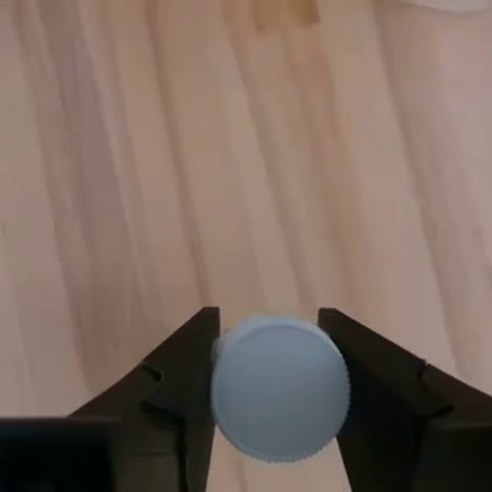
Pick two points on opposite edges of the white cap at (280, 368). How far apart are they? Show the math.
Actual size ≈ 2.7 cm
Edges: (280, 317), (280, 461)
Size in the image = 461 - 317 = 144 px
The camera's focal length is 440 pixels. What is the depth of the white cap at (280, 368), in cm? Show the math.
Distance from the camera = focal length · actual size / size in the image = 440 · 2.7 / 144 = 8.2 cm
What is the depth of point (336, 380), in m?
0.08
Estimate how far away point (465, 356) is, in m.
0.18
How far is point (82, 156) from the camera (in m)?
0.17
